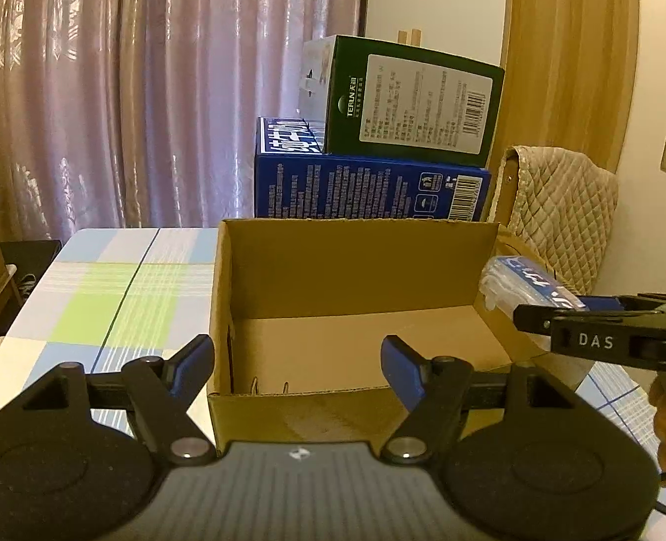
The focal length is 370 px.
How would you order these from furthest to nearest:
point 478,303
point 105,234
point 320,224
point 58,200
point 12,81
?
point 58,200 > point 12,81 > point 105,234 > point 478,303 > point 320,224

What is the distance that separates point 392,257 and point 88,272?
16.39 inches

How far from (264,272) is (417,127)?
228mm

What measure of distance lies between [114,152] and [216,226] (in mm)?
518

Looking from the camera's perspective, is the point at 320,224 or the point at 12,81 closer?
the point at 320,224

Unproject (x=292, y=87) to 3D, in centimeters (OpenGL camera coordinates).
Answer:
(-13.9, 66.4, -122.6)

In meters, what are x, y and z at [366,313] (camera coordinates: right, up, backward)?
(0.041, -0.053, -0.458)

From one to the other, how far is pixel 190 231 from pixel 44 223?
1204 millimetres

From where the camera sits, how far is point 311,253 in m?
0.389

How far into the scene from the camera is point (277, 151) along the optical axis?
369mm

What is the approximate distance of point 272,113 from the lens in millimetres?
1269

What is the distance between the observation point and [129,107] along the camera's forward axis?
3.456 ft

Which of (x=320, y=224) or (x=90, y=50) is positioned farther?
(x=90, y=50)

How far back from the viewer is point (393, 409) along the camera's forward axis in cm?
21.5

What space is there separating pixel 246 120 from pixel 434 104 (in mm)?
1064

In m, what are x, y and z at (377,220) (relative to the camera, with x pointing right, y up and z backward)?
(0.047, 0.052, -0.387)

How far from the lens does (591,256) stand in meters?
0.783

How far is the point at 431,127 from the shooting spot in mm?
376

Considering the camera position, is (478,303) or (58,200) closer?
(478,303)

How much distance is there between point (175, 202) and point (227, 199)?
209 millimetres

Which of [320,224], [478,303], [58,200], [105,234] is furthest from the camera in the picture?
[58,200]

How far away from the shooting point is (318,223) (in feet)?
1.223

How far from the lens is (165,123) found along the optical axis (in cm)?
117.1
